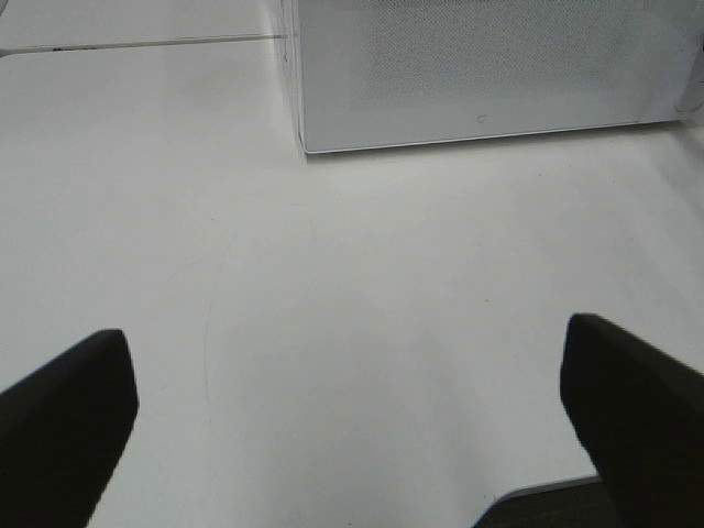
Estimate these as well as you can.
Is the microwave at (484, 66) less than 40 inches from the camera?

yes

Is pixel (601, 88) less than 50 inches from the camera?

yes

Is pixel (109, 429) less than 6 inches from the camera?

yes

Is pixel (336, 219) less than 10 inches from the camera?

no

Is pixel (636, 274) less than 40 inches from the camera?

yes

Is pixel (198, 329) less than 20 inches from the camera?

yes

